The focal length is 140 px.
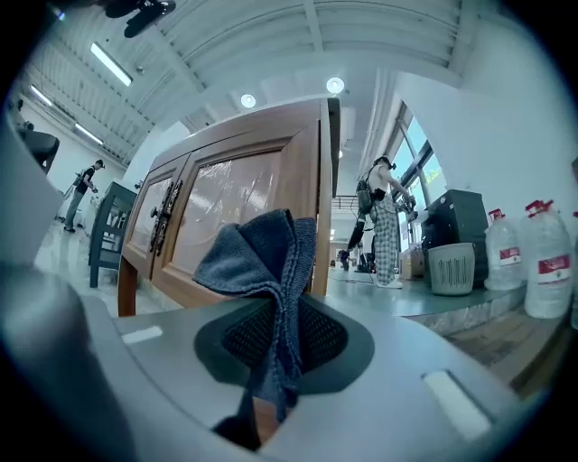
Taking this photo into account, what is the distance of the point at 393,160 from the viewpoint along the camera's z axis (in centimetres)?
398.9

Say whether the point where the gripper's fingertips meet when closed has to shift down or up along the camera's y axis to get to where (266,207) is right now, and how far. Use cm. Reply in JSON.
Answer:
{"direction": "up", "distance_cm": 7.4}

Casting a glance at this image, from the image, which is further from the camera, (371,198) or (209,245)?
(371,198)

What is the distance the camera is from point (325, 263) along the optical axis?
0.395 feet

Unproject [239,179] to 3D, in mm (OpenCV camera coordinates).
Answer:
(-74, -68, 188)

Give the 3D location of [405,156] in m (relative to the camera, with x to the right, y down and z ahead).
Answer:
(3.416, -2.034, 3.047)

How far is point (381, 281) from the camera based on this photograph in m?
1.18

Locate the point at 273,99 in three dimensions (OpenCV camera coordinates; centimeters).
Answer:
(-65.5, -488.3, 415.6)

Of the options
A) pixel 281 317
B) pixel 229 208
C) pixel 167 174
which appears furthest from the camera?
pixel 167 174

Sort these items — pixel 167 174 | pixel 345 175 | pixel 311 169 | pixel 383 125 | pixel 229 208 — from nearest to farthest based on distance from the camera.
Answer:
1. pixel 311 169
2. pixel 229 208
3. pixel 167 174
4. pixel 383 125
5. pixel 345 175

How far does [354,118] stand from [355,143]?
1.18 meters

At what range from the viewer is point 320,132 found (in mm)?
167

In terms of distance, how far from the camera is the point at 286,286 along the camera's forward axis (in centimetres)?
9.5

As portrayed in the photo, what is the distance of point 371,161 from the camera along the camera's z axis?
504.4cm

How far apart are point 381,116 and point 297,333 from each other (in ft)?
18.75

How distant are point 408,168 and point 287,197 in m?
4.39

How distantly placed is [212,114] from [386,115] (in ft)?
22.61

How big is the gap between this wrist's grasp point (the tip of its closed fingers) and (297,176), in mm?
123

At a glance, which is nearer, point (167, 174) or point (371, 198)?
point (167, 174)

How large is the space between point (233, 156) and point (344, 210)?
21.399ft

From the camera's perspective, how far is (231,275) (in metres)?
0.10

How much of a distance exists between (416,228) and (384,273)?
274.4 cm

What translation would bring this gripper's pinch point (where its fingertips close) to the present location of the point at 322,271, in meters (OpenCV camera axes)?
(0.037, -0.011, 0.013)

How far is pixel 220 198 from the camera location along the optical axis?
0.619ft

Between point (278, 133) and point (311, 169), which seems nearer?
point (311, 169)

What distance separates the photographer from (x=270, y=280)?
9.7cm

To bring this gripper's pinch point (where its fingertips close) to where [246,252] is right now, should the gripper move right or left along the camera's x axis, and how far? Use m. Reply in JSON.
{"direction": "left", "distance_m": 0.029}
